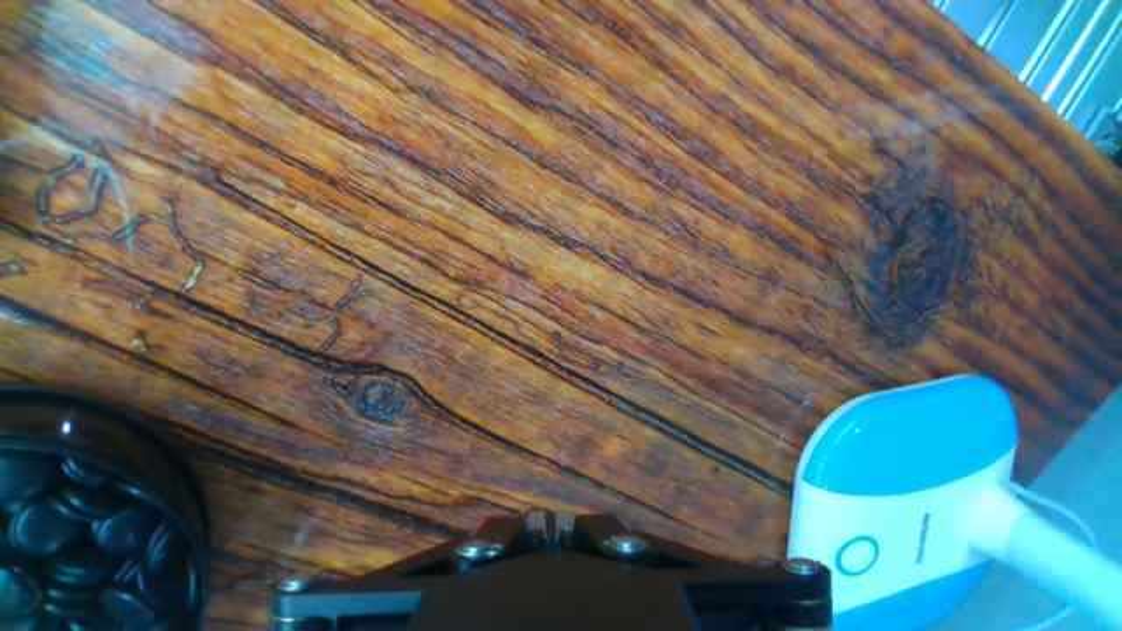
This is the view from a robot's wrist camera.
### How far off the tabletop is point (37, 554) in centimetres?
4.3 centimeters

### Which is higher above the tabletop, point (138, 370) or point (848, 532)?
point (848, 532)

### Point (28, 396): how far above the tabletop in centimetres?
1.9 centimeters

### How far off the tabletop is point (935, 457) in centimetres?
3.1 centimeters

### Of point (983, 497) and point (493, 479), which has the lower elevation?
point (493, 479)

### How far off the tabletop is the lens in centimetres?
31.8 centimeters

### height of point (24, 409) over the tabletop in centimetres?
2.8 centimeters

